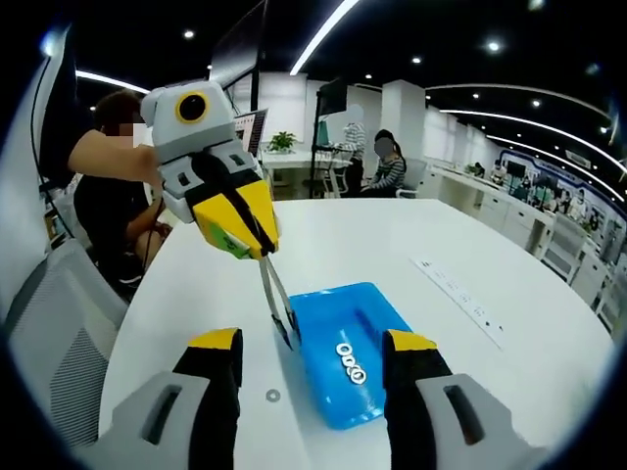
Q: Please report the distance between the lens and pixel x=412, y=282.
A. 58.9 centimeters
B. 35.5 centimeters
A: B
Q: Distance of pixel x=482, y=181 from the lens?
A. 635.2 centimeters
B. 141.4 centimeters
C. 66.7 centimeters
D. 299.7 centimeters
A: D
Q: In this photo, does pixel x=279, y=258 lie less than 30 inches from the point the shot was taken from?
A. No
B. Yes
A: B
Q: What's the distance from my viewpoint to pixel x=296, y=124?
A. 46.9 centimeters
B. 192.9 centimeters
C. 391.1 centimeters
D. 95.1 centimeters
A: C
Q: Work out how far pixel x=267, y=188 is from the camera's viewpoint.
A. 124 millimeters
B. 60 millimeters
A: A
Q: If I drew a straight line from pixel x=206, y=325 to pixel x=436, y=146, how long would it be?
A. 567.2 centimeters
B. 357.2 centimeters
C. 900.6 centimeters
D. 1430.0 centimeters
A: A
